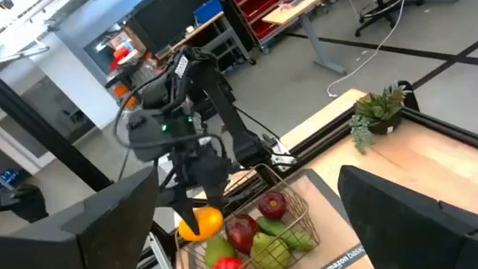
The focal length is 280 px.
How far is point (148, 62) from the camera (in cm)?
288.9
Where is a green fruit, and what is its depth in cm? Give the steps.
Location: (218, 250)
Edge pixels: (205, 255), (230, 244)
Apparent size = sqrt((230 - 205)**2 + (255 - 244)**2) = 27 px
Actual size ~ 6.4 cm
Depth = focal length * actual size / apparent size = 280 * 6.4 / 27 = 66.4 cm
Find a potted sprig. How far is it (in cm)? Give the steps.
Location: (377, 117)
Edge pixels: (364, 97), (391, 131)
Apparent size = sqrt((391 - 364)**2 + (131 - 97)**2) = 43 px
Actual size ~ 10.5 cm
Depth = focal length * actual size / apparent size = 280 * 10.5 / 43 = 68.4 cm
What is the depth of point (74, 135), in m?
5.447
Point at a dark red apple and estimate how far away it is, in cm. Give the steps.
Location: (241, 225)
Edge pixels: (234, 247), (247, 214)
Apparent size = sqrt((247 - 234)**2 + (247 - 214)**2) = 35 px
Actual size ~ 7.9 cm
Depth = focal length * actual size / apparent size = 280 * 7.9 / 35 = 63.2 cm
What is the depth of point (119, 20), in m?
4.709
